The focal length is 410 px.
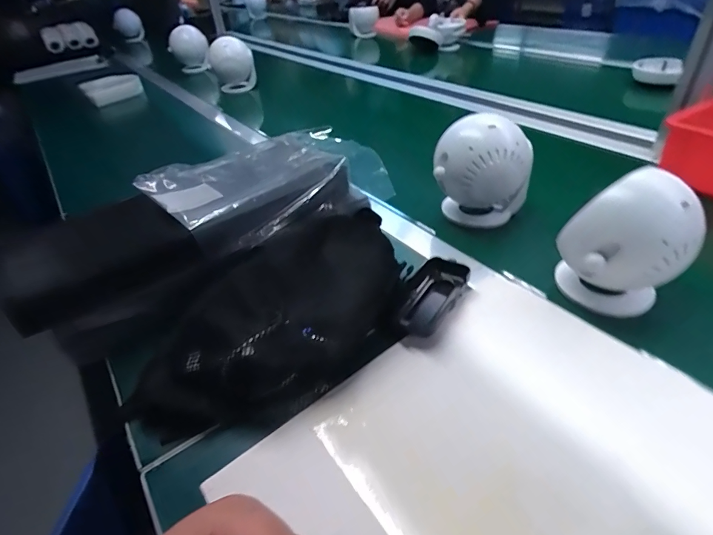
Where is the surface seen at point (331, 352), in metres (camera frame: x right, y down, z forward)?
(-0.022, 0.074, 0.360)

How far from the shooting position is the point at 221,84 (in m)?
1.115

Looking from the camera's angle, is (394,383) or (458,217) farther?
(458,217)

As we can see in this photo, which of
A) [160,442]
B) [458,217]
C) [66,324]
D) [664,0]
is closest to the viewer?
[160,442]

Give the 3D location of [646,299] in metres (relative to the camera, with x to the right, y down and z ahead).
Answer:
(0.290, 0.032, 0.410)

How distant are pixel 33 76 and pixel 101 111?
0.481 metres

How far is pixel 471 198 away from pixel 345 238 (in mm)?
182

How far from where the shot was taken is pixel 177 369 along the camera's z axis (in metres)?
0.347

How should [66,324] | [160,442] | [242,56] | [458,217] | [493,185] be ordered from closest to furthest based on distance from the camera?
[160,442]
[66,324]
[493,185]
[458,217]
[242,56]

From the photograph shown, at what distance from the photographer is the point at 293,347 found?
1.149ft

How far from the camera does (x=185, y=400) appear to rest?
13.38 inches

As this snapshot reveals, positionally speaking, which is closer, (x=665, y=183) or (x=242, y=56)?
(x=665, y=183)

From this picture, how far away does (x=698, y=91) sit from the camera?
60.1 cm

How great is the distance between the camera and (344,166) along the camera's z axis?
48.7 cm

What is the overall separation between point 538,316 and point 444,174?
205 mm

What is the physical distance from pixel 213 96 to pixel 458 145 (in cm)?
100.9

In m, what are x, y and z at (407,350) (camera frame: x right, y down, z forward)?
(0.047, 0.078, 0.384)

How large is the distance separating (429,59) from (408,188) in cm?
100.0

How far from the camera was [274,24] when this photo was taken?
6.882ft

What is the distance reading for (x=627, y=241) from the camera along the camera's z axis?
354 millimetres

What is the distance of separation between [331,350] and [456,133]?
314mm

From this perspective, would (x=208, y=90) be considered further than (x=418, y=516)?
Yes

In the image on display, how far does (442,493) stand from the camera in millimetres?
296
